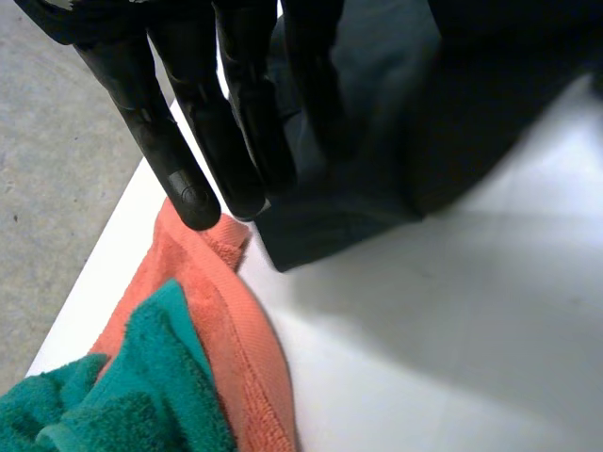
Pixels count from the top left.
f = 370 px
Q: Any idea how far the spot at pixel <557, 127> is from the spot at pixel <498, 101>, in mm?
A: 24 millimetres
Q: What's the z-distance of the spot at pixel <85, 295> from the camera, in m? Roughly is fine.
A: 0.46 metres
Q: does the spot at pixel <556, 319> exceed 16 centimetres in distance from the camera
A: No
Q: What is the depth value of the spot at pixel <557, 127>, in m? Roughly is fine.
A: 0.14 metres
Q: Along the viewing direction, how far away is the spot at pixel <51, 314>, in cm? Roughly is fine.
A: 51 centimetres
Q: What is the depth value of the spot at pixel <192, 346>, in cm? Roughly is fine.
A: 20 centimetres
